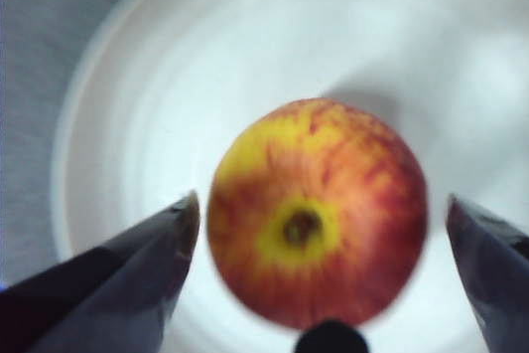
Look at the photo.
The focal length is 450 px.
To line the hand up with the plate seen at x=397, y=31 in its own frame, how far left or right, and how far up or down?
Right by 29 mm, up by 42 mm
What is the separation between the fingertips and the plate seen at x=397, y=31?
About 78 mm
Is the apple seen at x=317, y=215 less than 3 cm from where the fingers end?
Yes
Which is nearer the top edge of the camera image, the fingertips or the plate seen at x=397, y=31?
The plate seen at x=397, y=31
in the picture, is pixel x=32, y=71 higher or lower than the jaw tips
Higher
